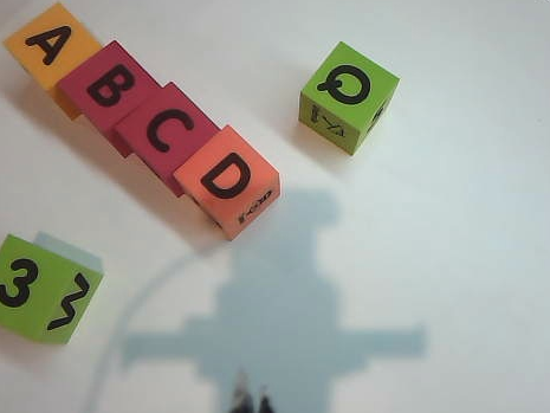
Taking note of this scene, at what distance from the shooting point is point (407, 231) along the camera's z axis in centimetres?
39.8

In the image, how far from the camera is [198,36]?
17.39 inches

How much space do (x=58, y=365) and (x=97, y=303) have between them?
4.7 centimetres

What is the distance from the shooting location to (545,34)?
43.9cm

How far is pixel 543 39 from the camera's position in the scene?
17.23 inches

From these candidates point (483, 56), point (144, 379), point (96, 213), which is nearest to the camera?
point (144, 379)

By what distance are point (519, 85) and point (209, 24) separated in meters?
0.26

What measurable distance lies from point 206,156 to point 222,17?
149mm

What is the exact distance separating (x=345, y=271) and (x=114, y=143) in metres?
0.19

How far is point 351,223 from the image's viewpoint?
400 mm

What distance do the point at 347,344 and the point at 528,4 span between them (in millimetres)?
323

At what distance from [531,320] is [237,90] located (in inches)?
11.05

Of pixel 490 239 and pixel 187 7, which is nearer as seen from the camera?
pixel 490 239

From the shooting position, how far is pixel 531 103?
42.3cm

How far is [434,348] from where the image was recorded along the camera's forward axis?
0.38m

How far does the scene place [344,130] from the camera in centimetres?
38.2

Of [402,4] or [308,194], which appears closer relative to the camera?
[308,194]

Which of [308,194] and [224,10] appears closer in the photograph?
[308,194]

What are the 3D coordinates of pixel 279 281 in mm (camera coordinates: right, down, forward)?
(4, 54, 390)

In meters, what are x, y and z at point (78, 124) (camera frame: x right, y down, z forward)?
(-0.150, -0.063, 0.423)

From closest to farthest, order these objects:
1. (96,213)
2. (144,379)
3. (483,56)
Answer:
(144,379) → (96,213) → (483,56)

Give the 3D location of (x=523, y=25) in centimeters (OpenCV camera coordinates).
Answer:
(20.8, -15.2, 44.1)

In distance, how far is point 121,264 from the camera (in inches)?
15.55
